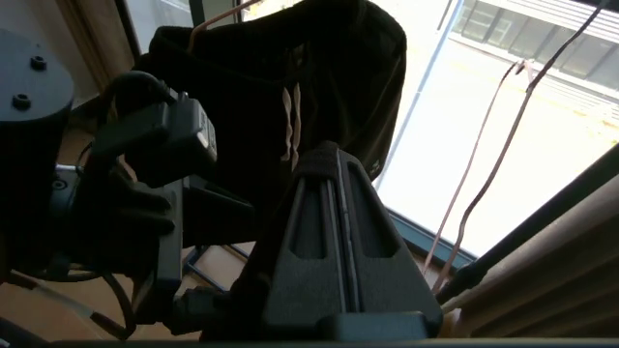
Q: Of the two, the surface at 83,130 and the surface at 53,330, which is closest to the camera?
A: surface at 53,330
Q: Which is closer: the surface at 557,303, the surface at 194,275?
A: surface at 557,303
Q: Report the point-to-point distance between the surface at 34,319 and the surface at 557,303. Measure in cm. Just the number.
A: 175.3
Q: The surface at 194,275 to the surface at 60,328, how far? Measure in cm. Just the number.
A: 47.7
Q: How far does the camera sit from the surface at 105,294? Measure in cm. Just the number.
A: 120.0
